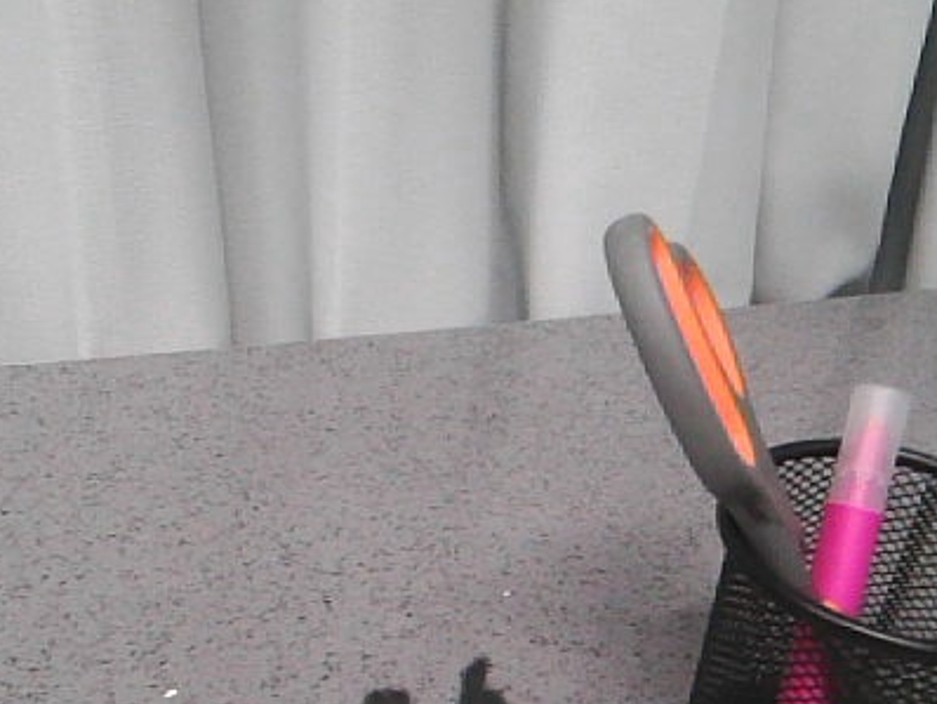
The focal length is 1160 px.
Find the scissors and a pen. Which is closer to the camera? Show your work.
Scissors: at (667, 302), depth ≈ 26.9 cm
Pen: at (876, 408), depth ≈ 32.0 cm
Compare the depths: 26.9 < 32.0
Closer: scissors
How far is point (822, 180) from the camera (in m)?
0.643
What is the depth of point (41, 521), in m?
0.434
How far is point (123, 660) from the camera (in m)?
0.377
